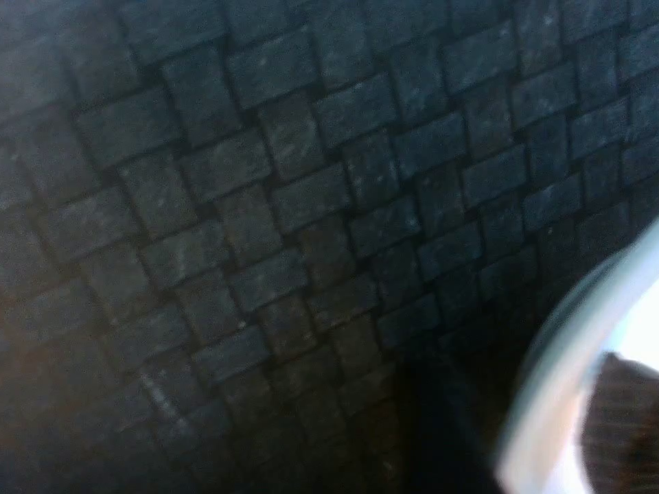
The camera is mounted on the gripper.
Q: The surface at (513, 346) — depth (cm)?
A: 12.1 cm, roughly.
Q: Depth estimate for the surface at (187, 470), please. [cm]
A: It's roughly 10.6 cm from the lens.
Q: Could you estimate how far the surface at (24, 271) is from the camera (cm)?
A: 8.5 cm, roughly.
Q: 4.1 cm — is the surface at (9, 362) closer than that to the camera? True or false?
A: False
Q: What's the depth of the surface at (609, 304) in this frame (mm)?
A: Looks like 99 mm.
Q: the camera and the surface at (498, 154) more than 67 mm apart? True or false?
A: True
